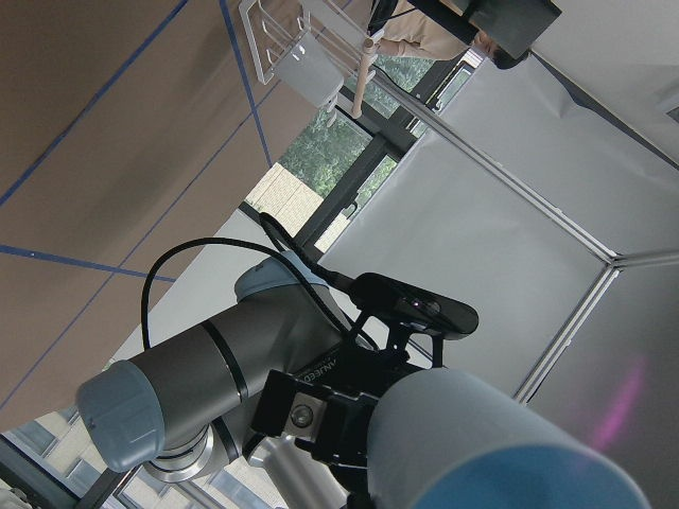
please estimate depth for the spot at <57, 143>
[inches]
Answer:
20.7 inches, roughly.
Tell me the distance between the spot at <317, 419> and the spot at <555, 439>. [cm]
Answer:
Around 10.5 centimetres, point to point.
